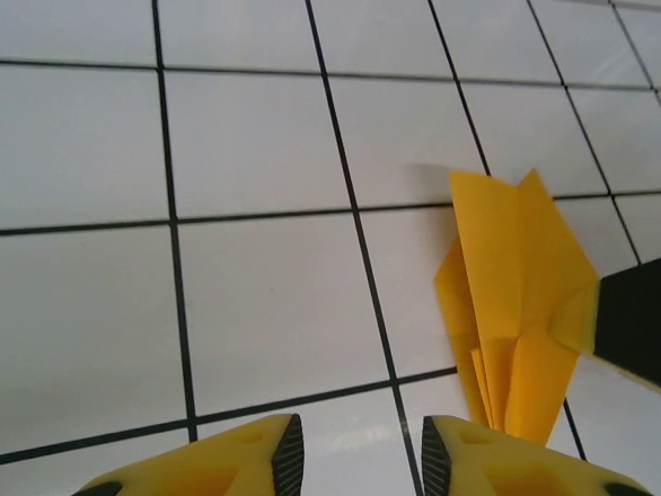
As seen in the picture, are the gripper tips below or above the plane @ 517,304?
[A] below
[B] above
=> A
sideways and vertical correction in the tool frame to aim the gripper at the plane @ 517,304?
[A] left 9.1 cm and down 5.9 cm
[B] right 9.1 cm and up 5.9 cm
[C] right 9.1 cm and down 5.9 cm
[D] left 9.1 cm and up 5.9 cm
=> C
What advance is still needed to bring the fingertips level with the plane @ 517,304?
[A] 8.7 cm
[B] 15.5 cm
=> B
